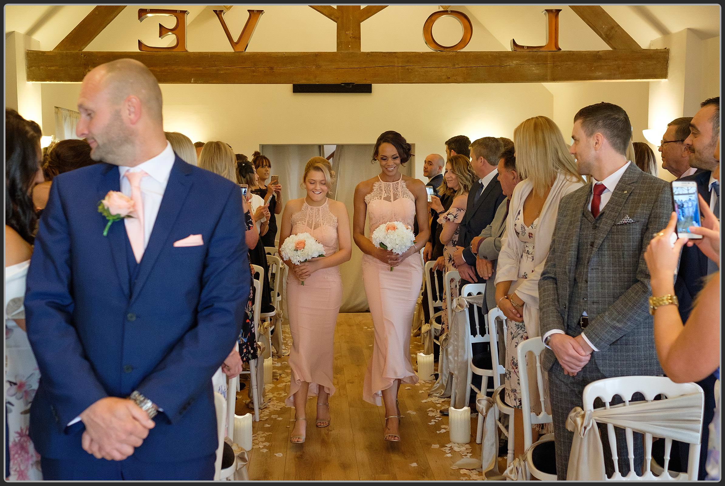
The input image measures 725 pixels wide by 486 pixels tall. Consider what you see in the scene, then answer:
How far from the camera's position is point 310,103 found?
9.25 metres

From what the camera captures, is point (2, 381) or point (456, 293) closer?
point (2, 381)

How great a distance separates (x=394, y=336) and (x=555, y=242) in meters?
1.91

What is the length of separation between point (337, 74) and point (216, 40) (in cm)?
298

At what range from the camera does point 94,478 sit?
5.58 ft

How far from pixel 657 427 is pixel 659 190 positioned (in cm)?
93

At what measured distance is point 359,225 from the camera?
4723mm

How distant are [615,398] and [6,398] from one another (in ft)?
6.91

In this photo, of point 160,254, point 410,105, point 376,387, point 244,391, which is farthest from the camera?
point 410,105

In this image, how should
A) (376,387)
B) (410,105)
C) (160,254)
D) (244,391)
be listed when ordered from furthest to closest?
(410,105) → (244,391) → (376,387) → (160,254)

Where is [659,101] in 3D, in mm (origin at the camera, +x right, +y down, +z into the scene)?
(3300, -1573, 6973)

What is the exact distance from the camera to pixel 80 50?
23.2 feet

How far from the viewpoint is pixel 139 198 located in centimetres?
177

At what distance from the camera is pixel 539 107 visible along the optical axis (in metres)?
9.52

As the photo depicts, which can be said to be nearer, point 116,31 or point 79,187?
point 79,187

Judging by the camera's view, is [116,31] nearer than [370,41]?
Yes

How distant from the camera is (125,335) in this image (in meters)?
1.71

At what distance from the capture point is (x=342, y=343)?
23.7ft

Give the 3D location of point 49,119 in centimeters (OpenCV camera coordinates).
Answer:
(-360, -142, 722)

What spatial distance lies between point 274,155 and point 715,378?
310 inches

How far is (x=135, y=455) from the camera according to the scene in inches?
67.8

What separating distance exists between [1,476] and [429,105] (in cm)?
832

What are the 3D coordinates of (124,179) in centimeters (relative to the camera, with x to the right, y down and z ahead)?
(-69, -19, 182)
